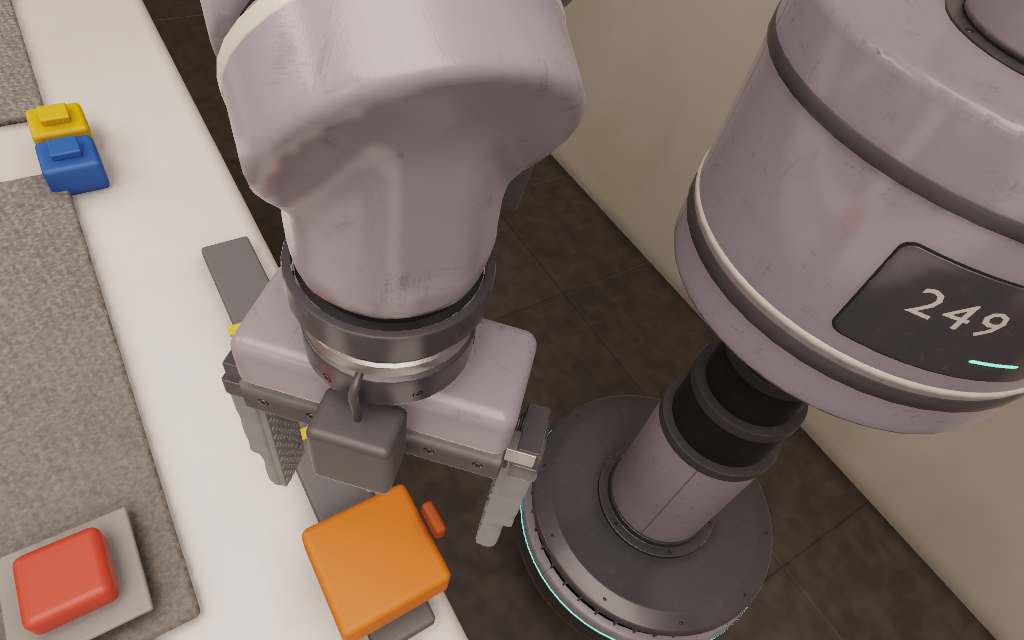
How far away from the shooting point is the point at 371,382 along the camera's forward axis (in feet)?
0.695

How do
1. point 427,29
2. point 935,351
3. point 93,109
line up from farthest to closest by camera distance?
point 93,109
point 935,351
point 427,29

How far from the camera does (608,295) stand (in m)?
1.681

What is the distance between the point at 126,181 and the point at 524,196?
1.319 metres

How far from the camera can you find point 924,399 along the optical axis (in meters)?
0.475

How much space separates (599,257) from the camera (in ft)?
5.794

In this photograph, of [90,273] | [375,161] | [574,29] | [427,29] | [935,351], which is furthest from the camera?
[574,29]

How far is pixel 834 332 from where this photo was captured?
0.464 metres

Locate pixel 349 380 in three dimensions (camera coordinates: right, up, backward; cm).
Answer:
(-5.5, -2.0, -21.4)

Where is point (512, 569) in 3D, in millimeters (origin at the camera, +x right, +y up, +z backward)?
(1, -475, -1200)

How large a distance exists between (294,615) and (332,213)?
37.1 centimetres

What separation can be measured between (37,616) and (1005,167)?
60.2cm

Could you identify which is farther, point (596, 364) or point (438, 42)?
point (596, 364)

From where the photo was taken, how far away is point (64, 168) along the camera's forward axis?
0.604m

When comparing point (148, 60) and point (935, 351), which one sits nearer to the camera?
point (935, 351)

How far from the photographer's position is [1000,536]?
118.9 centimetres

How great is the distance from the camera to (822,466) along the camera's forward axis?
1.455 m

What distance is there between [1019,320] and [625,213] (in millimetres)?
1440

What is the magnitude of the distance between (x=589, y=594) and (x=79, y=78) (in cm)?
95.2

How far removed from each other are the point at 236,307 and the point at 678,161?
1.263 metres

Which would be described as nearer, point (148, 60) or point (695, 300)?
point (695, 300)

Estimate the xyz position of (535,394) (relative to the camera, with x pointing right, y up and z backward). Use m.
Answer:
(0.054, -0.171, -1.452)

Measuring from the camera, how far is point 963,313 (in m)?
0.407
